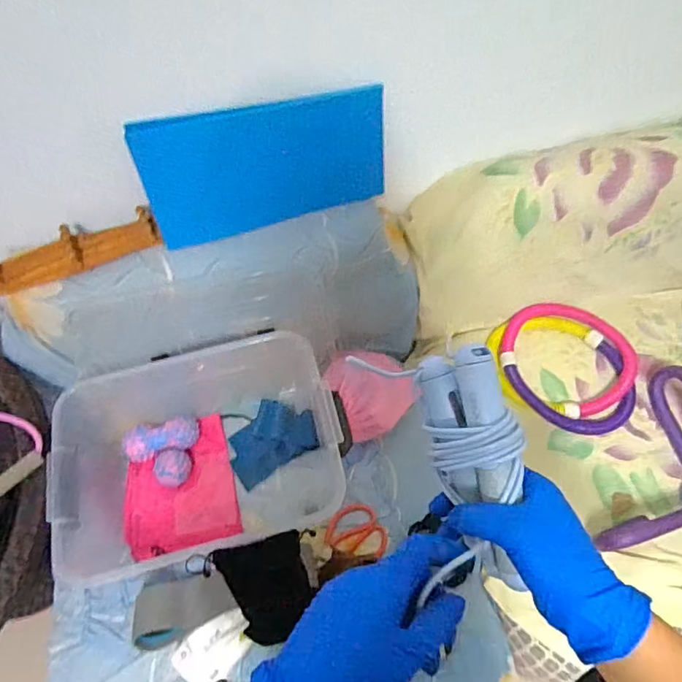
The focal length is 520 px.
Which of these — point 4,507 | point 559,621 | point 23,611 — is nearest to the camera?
point 559,621

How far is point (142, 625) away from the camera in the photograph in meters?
0.866

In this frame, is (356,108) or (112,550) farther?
(112,550)

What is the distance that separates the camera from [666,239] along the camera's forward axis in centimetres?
104.7

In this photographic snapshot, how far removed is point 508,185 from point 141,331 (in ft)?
2.349

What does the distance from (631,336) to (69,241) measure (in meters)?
1.136

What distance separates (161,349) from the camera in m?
0.973

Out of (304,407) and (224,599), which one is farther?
(304,407)

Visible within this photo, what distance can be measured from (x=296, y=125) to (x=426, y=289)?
16.08 inches

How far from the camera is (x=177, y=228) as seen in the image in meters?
0.874

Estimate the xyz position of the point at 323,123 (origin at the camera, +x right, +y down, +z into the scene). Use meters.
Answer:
(-0.028, -0.350, 0.829)

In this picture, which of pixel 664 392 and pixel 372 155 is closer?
pixel 372 155

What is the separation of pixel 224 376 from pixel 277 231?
1.058 ft

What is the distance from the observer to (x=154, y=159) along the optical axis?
0.796 metres

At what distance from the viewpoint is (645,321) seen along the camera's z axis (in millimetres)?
1150

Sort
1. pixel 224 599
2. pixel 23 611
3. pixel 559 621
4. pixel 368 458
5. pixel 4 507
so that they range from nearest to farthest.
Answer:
pixel 559 621
pixel 4 507
pixel 224 599
pixel 368 458
pixel 23 611

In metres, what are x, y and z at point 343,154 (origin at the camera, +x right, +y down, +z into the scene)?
(0.004, -0.310, 0.859)

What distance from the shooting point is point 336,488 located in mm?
802

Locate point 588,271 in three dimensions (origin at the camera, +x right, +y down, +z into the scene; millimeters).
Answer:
(512, -144, 1067)

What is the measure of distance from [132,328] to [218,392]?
8.57 inches

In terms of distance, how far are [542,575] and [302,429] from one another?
734mm

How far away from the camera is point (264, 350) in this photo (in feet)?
3.351

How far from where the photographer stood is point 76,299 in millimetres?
882
